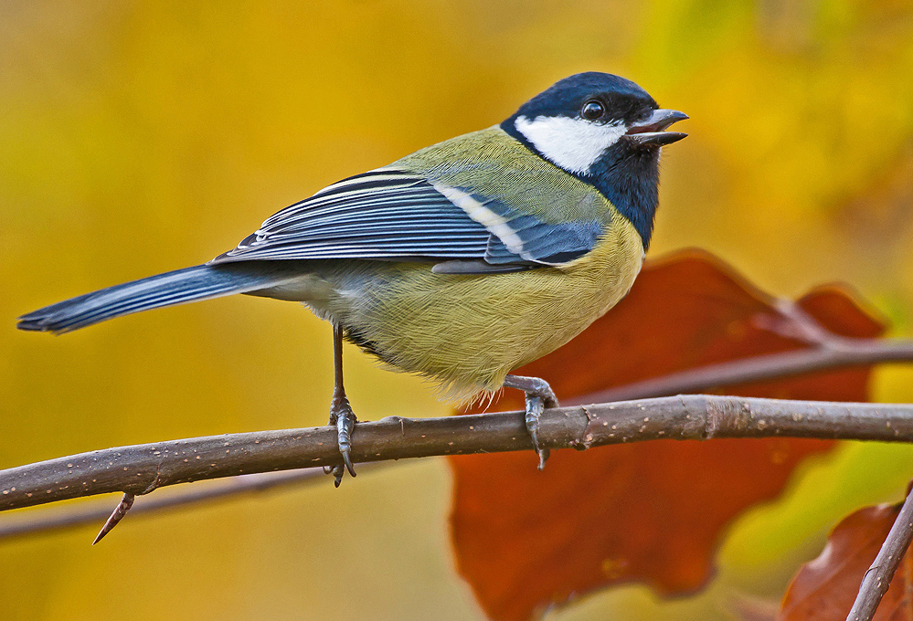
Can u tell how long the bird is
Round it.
0.14 m

